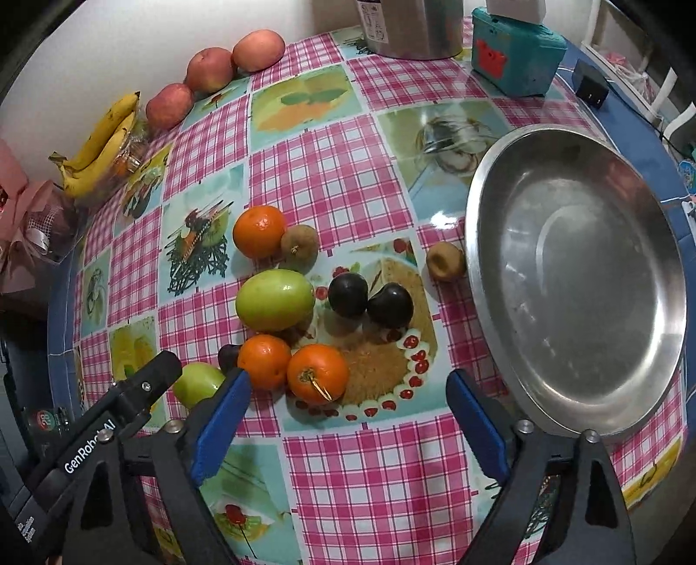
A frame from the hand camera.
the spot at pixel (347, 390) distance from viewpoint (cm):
16.6
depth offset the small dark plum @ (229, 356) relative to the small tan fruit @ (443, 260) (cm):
2.2
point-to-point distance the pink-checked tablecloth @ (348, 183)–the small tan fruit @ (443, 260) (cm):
9.7
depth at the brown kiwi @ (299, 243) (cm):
16.6
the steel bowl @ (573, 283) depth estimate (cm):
14.1
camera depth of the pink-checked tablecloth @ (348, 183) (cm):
19.1
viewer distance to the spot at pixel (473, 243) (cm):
13.2
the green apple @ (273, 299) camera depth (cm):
15.1
